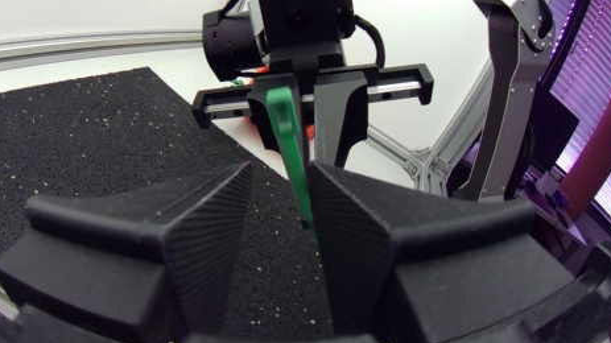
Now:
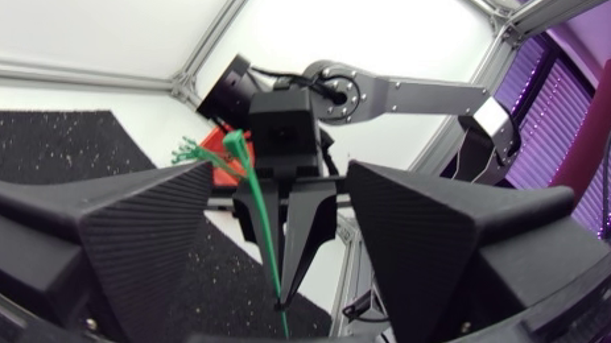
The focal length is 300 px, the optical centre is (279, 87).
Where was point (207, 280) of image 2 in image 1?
[268, 230]
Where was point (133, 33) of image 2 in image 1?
out of view
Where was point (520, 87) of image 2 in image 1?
[567, 7]
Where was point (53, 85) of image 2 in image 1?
[83, 53]
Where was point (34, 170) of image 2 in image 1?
[67, 139]
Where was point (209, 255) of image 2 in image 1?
[268, 202]
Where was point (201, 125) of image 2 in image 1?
hidden
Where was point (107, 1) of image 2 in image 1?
out of view
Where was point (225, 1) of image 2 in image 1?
out of view
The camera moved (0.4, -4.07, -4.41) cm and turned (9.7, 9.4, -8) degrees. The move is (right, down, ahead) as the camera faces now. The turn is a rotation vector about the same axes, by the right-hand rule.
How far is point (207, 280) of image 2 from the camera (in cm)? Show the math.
Same point in image 1: (268, 230)
Lens distortion: too large to triangulate
Depth by eye ≈ 34.5 cm
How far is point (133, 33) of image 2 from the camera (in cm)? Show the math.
Same point in image 1: out of view, so can't triangulate
Depth by eye ≈ 66.1 cm
